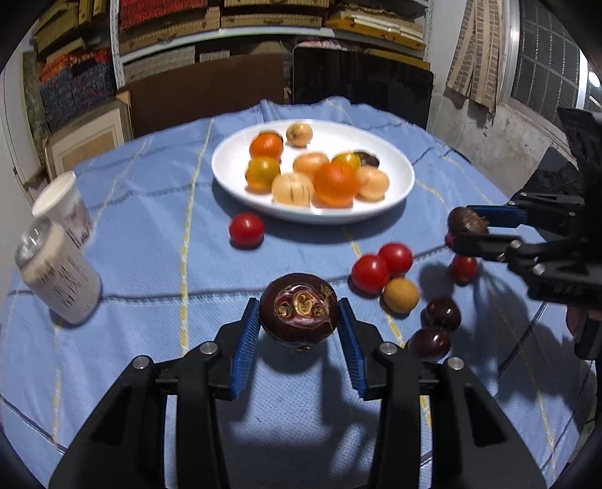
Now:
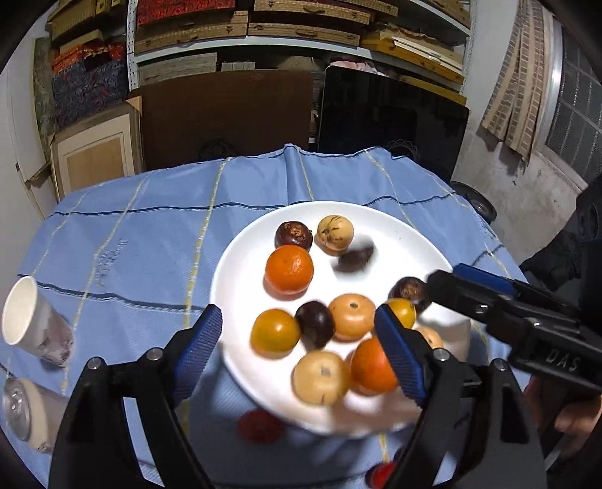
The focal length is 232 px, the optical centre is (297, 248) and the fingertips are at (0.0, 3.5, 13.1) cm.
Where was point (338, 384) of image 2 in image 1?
[301, 183]
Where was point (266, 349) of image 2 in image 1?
[253, 180]
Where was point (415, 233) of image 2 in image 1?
[363, 134]
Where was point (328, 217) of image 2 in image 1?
[293, 124]
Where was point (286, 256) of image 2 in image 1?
[262, 137]
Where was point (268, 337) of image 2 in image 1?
[255, 172]
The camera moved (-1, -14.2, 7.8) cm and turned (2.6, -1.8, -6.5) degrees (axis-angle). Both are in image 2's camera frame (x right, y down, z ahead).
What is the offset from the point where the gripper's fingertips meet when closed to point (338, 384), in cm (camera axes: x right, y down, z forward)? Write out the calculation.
Match in image 1: (301, 183)
Lens distortion: too large to triangulate
Depth ≈ 13.8 cm
Right of the camera ≈ 2.8 cm
Down from the camera ≈ 9.4 cm
From the fingertips = (right, down, depth) − fingertips = (2.8, 9.4, 13.8) − (0.0, 3.5, 13.1) = (2.8, 5.9, 0.7) cm
Between the fingers? no
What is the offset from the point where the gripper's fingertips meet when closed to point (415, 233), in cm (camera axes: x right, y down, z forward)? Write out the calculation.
Match in image 1: (363, 134)
Lens distortion: too large to triangulate
Depth ≈ 26.5 cm
Right of the camera ≈ 14.8 cm
Down from the camera ≈ -1.9 cm
From the fingertips = (right, down, depth) − fingertips = (14.8, -1.9, 26.5) − (0.0, 3.5, 13.1) = (14.8, -5.4, 13.4) cm
Between the fingers? no
